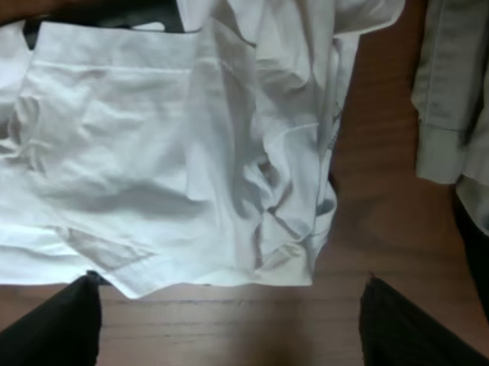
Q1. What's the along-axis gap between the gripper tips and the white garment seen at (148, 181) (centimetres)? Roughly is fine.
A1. 13cm

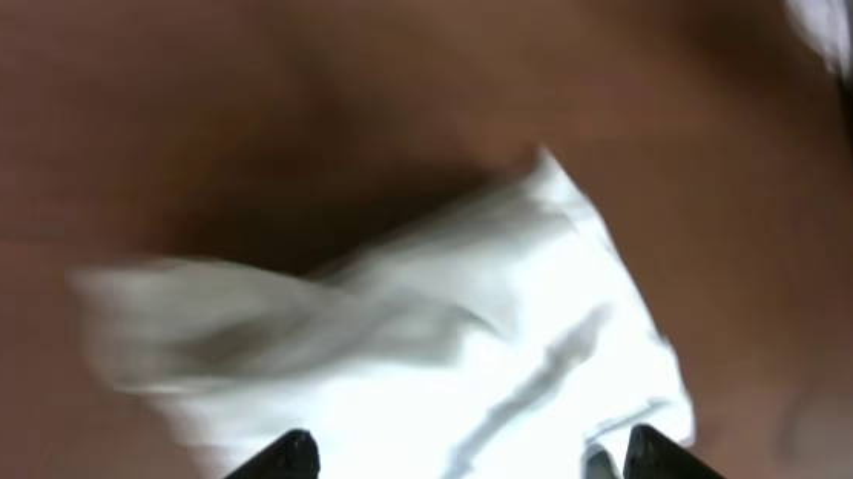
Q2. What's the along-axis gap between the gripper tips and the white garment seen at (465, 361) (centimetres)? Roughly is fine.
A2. 9cm

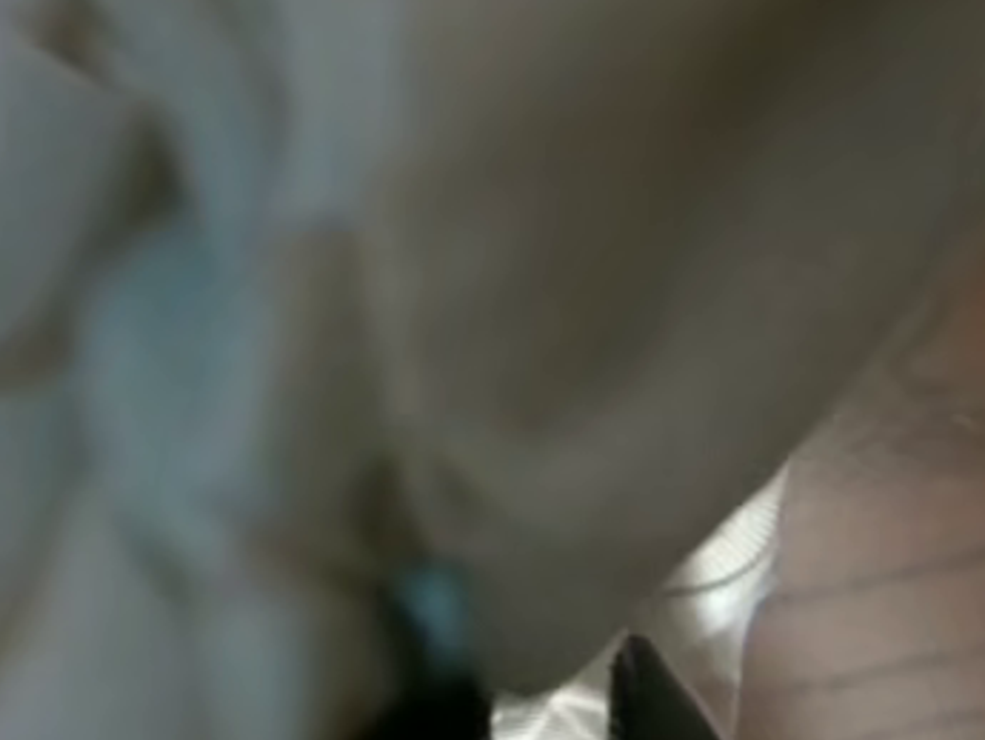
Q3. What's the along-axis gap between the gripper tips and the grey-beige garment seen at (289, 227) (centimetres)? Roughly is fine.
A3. 3cm

